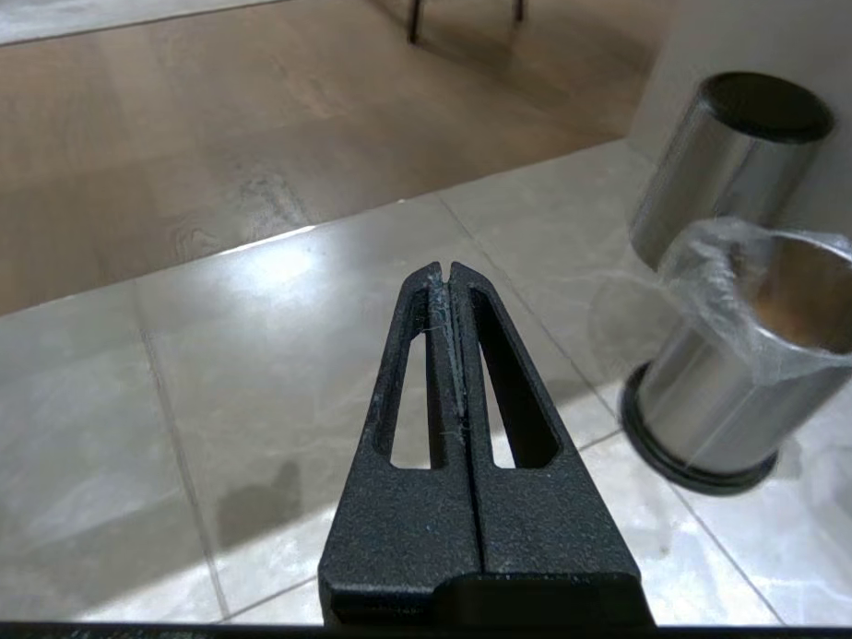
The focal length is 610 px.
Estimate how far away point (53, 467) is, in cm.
83.4
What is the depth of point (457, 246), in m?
1.172
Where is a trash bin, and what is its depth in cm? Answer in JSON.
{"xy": [756, 124], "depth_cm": 90.3}
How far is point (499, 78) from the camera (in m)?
1.625
